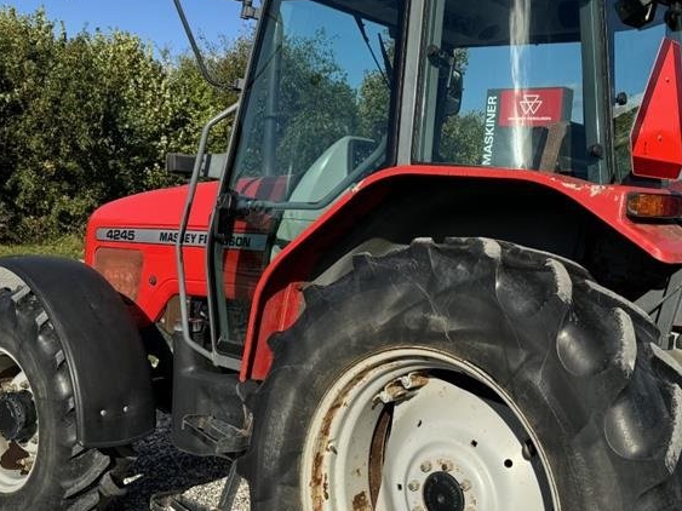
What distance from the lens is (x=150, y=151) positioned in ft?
66.1

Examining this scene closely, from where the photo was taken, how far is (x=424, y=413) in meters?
2.46

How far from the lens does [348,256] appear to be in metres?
2.79

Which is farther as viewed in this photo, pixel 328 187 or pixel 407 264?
pixel 328 187

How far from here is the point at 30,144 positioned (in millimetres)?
18968

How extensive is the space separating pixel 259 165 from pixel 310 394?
1.23 meters

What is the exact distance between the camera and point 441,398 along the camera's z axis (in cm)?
243

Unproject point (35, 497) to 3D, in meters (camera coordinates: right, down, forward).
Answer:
(-1.17, 0.94, 3.51)

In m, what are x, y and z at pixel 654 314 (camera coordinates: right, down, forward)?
(1.01, 0.19, 2.75)

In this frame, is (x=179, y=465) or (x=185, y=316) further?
(x=179, y=465)

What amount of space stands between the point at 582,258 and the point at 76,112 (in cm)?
1783

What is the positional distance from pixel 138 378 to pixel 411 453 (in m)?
1.47

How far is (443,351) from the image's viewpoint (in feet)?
7.01

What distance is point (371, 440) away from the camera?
2522 millimetres

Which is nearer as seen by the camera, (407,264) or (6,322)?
(407,264)

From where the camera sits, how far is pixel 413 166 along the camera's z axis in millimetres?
2487

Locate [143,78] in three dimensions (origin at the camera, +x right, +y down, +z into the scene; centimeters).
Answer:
(-443, -402, 2053)

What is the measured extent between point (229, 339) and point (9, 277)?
40.4ft

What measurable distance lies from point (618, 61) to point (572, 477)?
141 centimetres

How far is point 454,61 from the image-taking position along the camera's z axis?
2724 millimetres

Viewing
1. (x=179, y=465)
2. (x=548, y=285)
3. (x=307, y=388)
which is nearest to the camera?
(x=548, y=285)

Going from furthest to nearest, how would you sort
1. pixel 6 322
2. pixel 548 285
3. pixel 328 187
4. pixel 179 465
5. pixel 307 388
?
pixel 179 465, pixel 6 322, pixel 328 187, pixel 307 388, pixel 548 285

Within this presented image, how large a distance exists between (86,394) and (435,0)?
193cm
